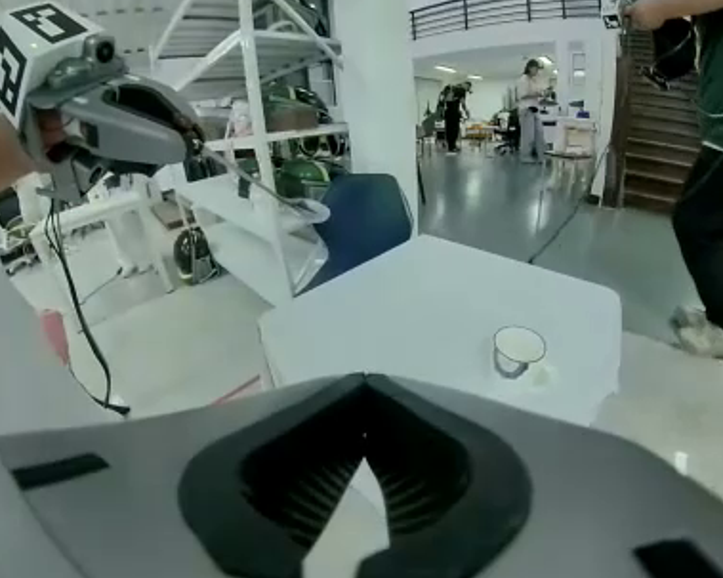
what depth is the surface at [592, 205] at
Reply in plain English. The range from the camera to the surface at [592, 205] is 218.7 centimetres.
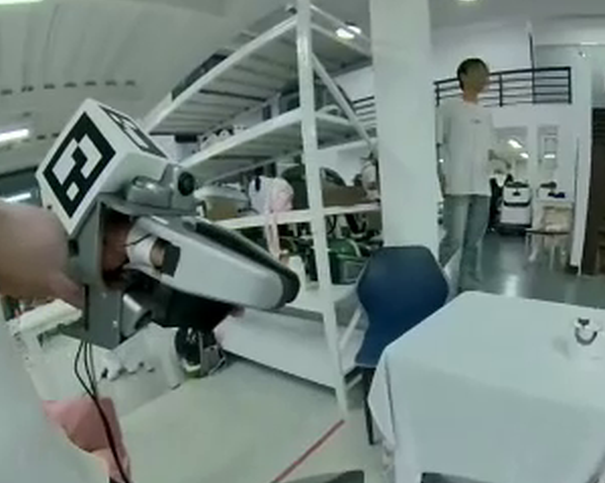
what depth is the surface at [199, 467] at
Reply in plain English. The range from the camera to the surface at [199, 467] is 128.2 centimetres.
